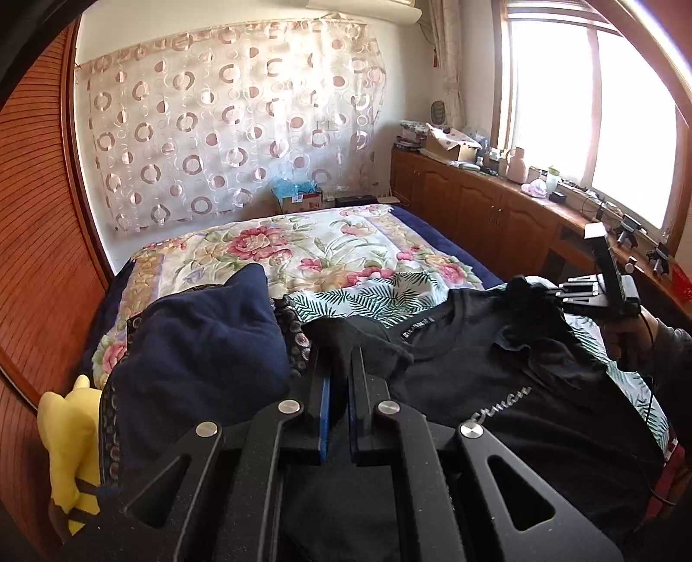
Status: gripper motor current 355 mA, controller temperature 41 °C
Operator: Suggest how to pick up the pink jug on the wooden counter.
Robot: By its handle, keeping it upright.
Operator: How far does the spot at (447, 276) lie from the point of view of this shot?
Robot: Maybe 90.8 cm.
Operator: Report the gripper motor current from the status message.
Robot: 355 mA
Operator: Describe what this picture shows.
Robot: A bedroom seen past a black gripper, with dark clothes laid out on a flowery bed, a person's hand holding a device on the right, and wooden cabinets beneath a bright window.
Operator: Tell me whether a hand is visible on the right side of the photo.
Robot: Yes, a hand is holding a black device on the right.
